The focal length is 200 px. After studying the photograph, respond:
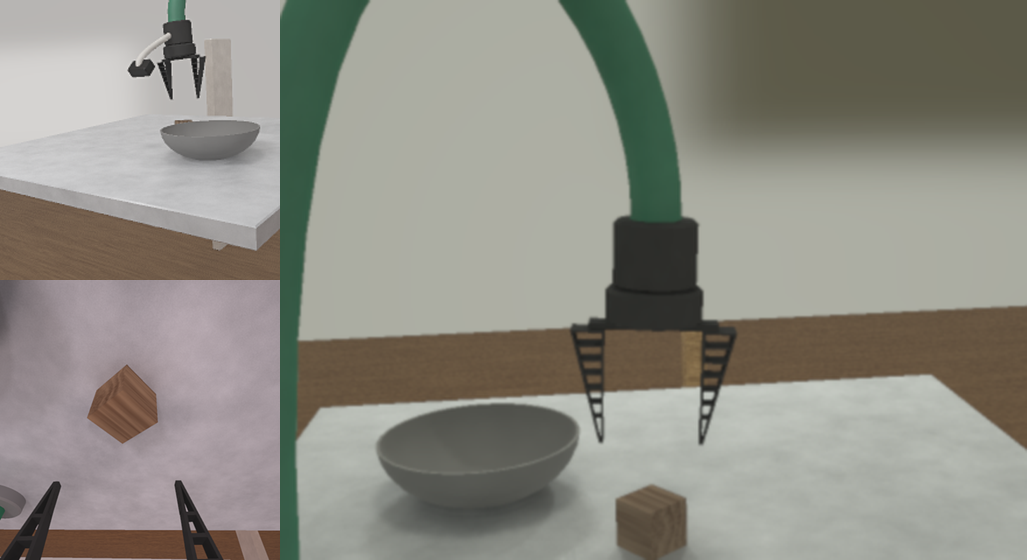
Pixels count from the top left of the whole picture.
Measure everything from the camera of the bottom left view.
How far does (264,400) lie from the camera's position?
196 millimetres

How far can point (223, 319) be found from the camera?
14.8 cm

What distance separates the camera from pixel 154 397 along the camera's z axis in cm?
18.6

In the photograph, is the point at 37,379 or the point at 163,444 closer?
the point at 37,379

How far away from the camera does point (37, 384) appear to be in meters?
0.190

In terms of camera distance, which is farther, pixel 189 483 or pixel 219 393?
pixel 189 483

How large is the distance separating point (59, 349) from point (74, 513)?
1.077 ft

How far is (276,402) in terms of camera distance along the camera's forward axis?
197 millimetres

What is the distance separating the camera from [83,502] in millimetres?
350

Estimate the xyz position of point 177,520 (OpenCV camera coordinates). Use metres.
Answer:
(0.074, 0.200, 0.392)

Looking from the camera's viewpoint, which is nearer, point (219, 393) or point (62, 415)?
point (219, 393)

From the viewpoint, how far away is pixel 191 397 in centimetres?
19.5

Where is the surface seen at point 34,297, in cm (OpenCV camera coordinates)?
(-7.6, -8.8, 14.2)

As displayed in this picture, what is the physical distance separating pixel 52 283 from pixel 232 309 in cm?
12.9

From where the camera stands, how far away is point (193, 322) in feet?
0.493

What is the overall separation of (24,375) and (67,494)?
0.730 ft

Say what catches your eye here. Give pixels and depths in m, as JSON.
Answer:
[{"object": "cube", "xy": [124, 406], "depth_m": 0.153}]

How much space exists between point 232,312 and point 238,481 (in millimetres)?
238
